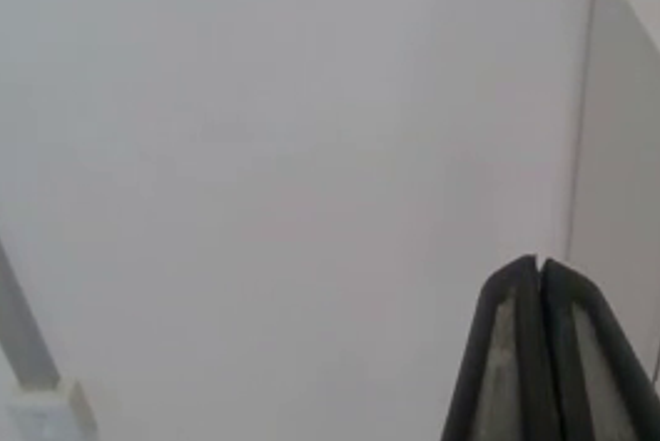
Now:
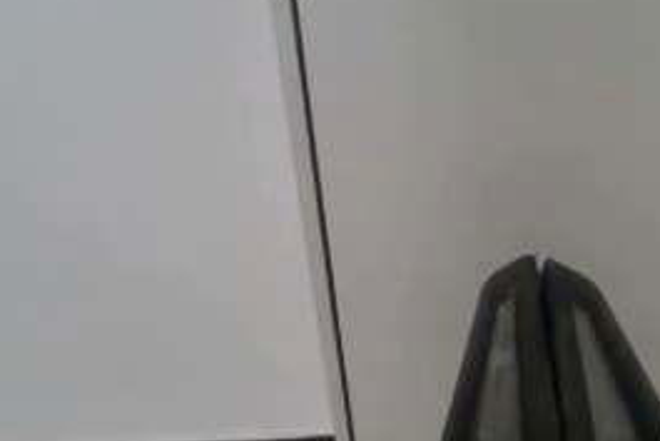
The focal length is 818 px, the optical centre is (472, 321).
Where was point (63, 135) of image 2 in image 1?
[344, 260]
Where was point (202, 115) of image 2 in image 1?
[463, 245]
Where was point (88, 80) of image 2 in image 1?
[375, 220]
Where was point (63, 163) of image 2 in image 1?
[339, 281]
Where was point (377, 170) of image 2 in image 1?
out of view
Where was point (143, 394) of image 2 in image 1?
out of view
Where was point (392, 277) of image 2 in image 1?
out of view
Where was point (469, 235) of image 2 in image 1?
out of view
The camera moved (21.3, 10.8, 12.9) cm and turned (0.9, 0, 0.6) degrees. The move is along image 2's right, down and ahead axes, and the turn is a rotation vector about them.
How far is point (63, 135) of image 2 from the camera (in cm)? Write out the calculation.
Match in image 1: (344, 260)
Lens distortion: small
Without the rotation = (344, 260) rotated by (-0.9, 0, -0.6) degrees = (344, 274)
Disparity in x = 344 - 63 = 281 px
Pixels from centre = 344 - 472 = -128 px
Depth = (focal length * move right - pixels from centre * move ahead) / disparity = (818 * 21.3 - (-128) * 12.9) / 281 = (17423.4 - (-1651.2)) / 281 = 19074.6 / 281 = 67.9 cm
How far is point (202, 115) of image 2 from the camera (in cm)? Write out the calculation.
Match in image 1: (463, 245)
Lens distortion: small
Without the rotation = (463, 245) rotated by (-0.9, 0, -0.6) degrees = (462, 258)
Disparity in x = 462 - 202 = 260 px
Pixels from centre = 462 - 472 = -10 px
Depth = (focal length * move right - pixels from centre * move ahead) / disparity = (818 * 21.3 - (-10) * 12.9) / 260 = (17423.4 - (-129)) / 260 = 17552.4 / 260 = 67.5 cm
